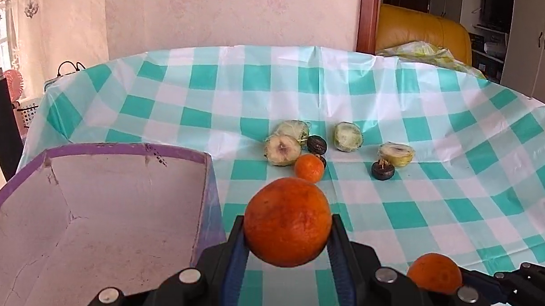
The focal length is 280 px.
Comparing the teal-and-white checked plastic cloth and the box, the smaller distance from the camera belongs to the box.
Of the dark fruit located at column 317, row 145 and the orange located at column 286, row 220, the shallower in depth is the orange.
Width-wise, the orange located at column 286, row 220 comes in at 3 cm.
